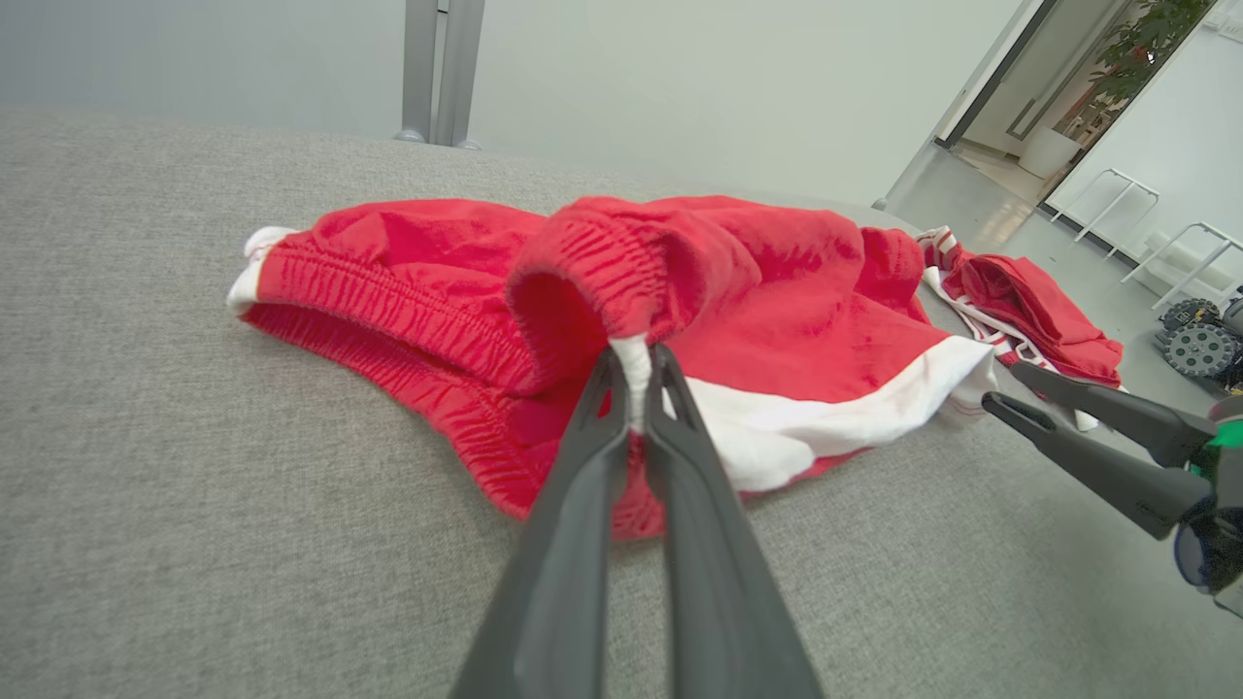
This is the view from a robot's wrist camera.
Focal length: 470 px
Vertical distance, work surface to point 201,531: 0 millimeters.
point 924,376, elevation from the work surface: 44 millimeters.
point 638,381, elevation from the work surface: 78 millimeters.
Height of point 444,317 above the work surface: 24 millimeters.
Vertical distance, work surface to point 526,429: 16 millimeters.
